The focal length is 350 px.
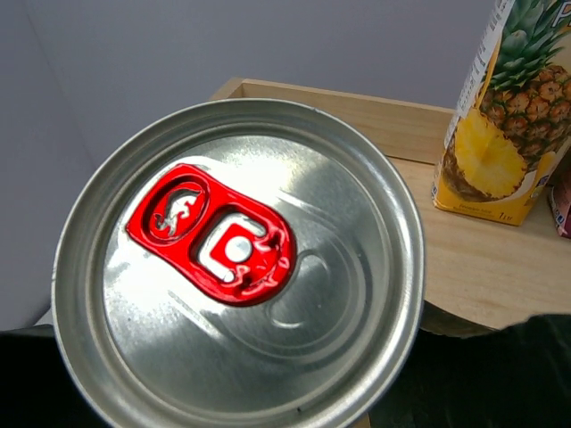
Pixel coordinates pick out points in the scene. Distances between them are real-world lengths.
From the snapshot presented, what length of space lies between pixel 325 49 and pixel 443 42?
0.459 ft

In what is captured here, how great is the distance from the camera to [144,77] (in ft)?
1.759

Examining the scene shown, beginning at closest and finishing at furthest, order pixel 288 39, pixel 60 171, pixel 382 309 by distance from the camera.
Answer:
pixel 382 309
pixel 288 39
pixel 60 171

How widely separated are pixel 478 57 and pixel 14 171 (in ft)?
2.164

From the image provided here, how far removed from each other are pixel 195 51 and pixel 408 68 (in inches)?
11.33

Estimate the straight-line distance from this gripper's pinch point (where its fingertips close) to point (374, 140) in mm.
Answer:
223

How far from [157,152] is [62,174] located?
68.1 cm

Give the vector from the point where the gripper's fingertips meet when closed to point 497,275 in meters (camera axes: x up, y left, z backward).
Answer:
(-0.026, -0.147, -0.092)

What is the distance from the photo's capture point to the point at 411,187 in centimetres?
30.9

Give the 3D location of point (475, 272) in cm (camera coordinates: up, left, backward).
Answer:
(-4.2, -12.8, -24.3)

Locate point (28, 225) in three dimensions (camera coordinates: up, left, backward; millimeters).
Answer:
(-23, 461, -606)

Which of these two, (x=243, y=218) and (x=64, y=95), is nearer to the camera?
(x=243, y=218)

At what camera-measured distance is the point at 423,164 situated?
0.336 m

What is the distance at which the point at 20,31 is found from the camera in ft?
1.710

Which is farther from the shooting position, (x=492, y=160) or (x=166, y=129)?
(x=492, y=160)

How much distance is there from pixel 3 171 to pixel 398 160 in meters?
0.589

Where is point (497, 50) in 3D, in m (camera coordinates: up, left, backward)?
(0.099, -0.125, -0.212)

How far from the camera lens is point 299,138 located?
0.307ft

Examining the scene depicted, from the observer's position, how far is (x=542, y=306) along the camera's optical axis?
0.737 feet

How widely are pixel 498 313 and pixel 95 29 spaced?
617 millimetres

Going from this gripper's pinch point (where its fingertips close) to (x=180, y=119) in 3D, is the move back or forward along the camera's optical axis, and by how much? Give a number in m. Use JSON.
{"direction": "back", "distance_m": 0.054}

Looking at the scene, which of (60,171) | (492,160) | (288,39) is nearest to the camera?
(492,160)

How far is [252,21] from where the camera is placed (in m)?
0.447

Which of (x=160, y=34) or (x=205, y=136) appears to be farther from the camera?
(x=160, y=34)

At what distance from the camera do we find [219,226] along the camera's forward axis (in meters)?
0.081

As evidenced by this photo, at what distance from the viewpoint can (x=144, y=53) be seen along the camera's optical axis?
0.512 meters

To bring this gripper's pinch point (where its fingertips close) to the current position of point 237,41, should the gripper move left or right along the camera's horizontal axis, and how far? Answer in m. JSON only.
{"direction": "left", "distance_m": 0.068}
